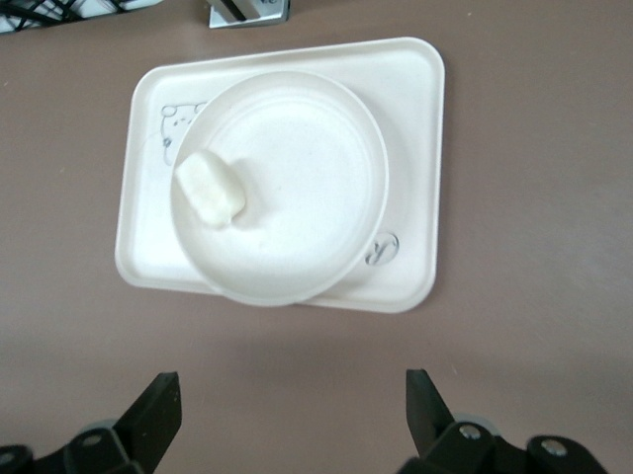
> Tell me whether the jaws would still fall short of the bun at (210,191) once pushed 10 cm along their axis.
Yes
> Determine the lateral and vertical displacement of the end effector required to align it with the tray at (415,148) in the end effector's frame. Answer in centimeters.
right 8.8, then up 11.4
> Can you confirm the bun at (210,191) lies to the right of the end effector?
No
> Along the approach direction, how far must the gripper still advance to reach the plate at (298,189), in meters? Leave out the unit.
0.174
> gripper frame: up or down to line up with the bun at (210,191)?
up
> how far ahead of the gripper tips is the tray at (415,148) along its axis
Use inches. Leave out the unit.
5.9
